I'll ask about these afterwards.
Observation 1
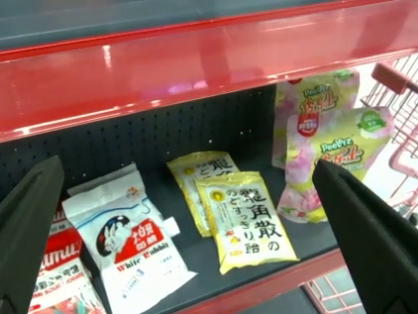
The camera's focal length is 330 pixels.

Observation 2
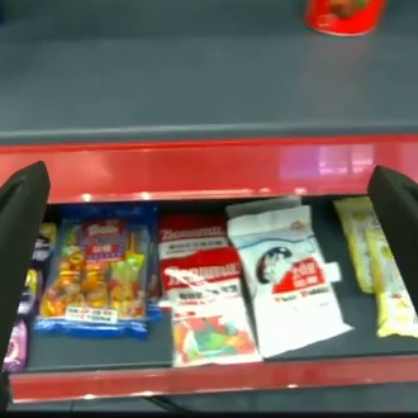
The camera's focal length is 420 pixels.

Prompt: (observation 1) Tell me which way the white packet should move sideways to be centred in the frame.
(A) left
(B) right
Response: B

